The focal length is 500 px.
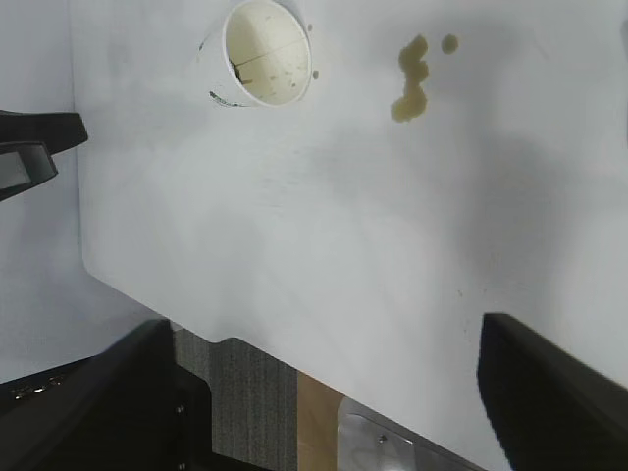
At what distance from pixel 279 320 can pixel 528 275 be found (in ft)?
0.87

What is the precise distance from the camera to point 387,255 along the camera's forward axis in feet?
1.33

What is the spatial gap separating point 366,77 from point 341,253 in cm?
15.1

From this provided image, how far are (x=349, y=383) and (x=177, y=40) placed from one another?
1.385 ft

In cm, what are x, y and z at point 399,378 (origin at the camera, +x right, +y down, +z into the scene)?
(6.7, 12.7, 41.3)

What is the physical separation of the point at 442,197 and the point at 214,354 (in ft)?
5.88

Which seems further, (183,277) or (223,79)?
(183,277)

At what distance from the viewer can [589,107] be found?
0.960ft

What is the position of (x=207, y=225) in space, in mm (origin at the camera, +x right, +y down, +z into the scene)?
(-130, 1, 582)

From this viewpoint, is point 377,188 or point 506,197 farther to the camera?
point 377,188

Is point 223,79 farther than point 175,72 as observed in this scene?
No

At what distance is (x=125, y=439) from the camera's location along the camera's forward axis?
0.309 ft

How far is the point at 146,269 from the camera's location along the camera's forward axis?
70.0 centimetres

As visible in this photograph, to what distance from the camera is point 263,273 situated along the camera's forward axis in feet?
1.71

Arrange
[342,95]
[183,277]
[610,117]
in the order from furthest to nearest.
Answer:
[183,277] → [342,95] → [610,117]

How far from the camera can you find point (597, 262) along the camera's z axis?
0.30 metres

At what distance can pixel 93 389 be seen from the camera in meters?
0.09

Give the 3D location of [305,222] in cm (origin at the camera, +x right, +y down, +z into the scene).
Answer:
(-1.2, -0.2, 46.7)

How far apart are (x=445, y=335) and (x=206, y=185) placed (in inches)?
12.82

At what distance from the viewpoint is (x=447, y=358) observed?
0.38 meters

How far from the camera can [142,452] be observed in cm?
10.2

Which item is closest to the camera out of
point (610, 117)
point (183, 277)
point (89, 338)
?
point (610, 117)

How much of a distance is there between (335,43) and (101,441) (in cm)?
38.4
